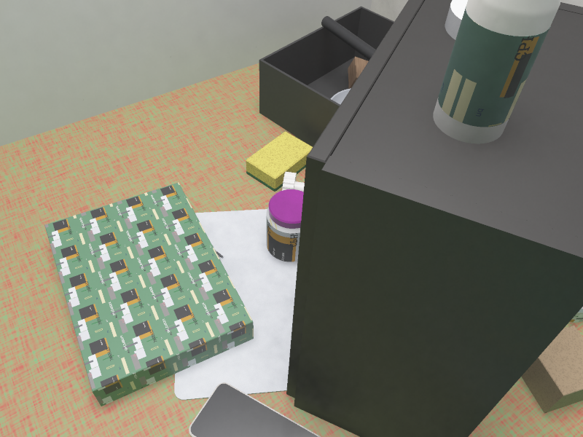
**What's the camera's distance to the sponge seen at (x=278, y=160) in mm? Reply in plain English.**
The sponge seen at (x=278, y=160) sits about 900 mm away.

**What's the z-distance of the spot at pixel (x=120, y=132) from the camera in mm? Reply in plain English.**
About 982 mm.

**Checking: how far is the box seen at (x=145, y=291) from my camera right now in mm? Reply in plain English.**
The box seen at (x=145, y=291) sits about 697 mm away.

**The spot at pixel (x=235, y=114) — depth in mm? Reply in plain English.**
Depth: 1032 mm.

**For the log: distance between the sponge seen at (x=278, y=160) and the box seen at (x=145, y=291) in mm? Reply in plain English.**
They're about 333 mm apart.

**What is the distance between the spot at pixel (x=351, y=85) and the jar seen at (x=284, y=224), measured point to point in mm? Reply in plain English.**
That's roughly 457 mm.

